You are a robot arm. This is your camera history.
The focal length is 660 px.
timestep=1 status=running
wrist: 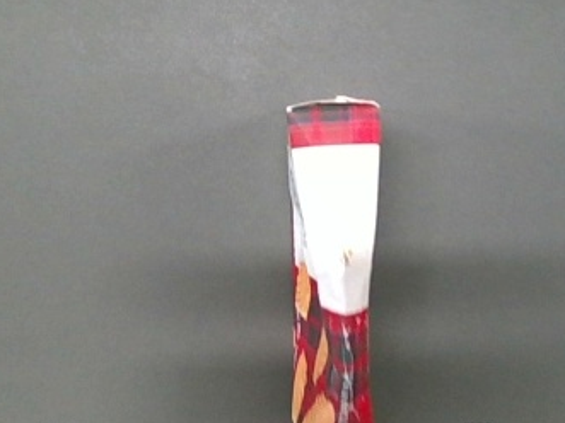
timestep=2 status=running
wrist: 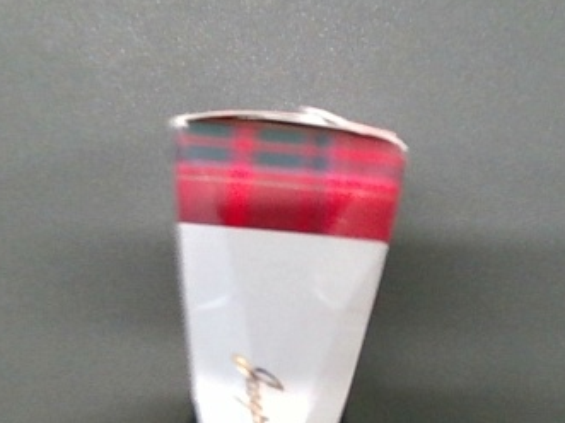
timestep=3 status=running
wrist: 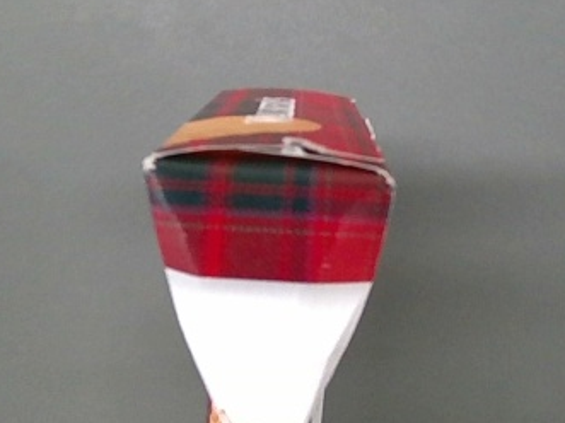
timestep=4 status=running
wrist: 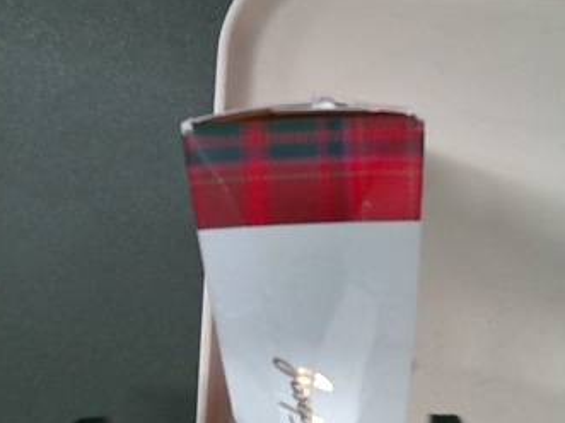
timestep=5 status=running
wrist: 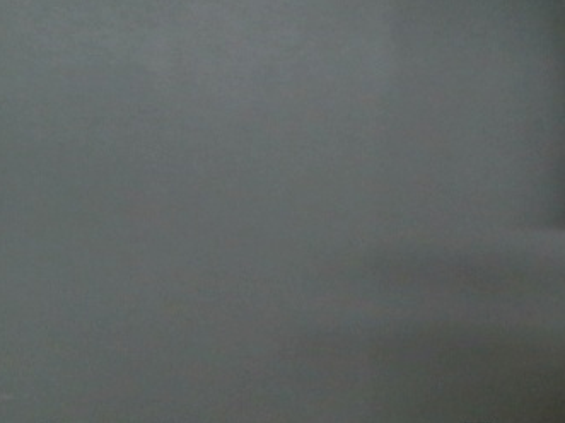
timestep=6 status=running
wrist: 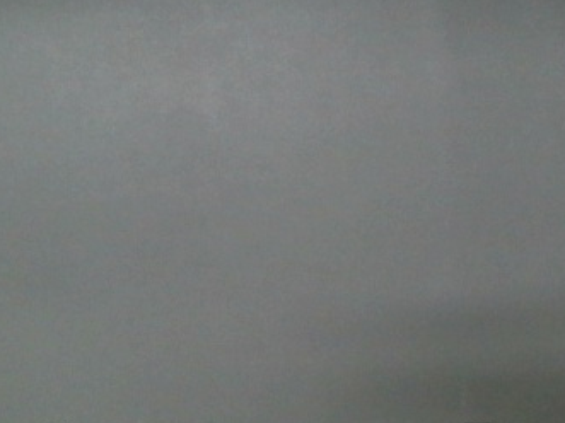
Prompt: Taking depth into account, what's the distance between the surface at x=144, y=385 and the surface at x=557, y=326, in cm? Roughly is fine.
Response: 40 centimeters

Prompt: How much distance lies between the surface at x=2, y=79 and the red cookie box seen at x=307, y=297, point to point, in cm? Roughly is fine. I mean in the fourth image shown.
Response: 15 centimeters

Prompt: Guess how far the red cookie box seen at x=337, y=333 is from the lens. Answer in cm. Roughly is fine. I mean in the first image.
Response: 30 centimeters

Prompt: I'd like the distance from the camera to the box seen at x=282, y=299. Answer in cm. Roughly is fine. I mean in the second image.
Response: 11 centimeters

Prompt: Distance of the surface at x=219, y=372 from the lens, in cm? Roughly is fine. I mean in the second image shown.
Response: 11 centimeters

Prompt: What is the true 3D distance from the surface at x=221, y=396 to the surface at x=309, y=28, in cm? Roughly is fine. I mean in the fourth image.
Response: 12 centimeters

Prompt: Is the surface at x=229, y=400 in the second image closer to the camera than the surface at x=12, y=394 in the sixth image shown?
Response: yes

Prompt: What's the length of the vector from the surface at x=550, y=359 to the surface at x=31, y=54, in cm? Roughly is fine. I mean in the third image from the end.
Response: 19 centimeters

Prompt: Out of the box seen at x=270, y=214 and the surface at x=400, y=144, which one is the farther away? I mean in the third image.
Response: the surface at x=400, y=144

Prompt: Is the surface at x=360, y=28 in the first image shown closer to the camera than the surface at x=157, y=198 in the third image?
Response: no

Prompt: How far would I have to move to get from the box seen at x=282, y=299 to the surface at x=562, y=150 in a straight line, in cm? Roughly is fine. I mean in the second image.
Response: 14 centimeters

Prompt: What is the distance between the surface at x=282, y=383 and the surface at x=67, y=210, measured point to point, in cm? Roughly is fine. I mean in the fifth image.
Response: 28 centimeters

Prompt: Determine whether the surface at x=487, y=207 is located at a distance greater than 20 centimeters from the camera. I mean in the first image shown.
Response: yes

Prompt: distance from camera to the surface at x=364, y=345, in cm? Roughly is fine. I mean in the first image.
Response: 30 centimeters

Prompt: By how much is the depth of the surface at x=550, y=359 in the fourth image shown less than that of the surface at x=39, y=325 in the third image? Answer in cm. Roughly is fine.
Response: 20 centimeters

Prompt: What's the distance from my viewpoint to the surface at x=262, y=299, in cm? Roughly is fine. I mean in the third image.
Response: 11 centimeters

